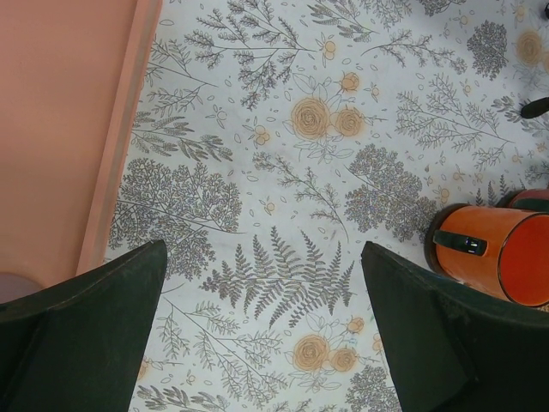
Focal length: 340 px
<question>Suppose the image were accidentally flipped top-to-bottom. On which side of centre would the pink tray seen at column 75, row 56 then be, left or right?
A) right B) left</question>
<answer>B</answer>
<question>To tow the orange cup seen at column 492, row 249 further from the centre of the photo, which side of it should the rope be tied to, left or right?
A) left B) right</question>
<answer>B</answer>
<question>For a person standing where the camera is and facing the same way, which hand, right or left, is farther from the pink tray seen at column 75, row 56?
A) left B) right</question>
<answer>B</answer>
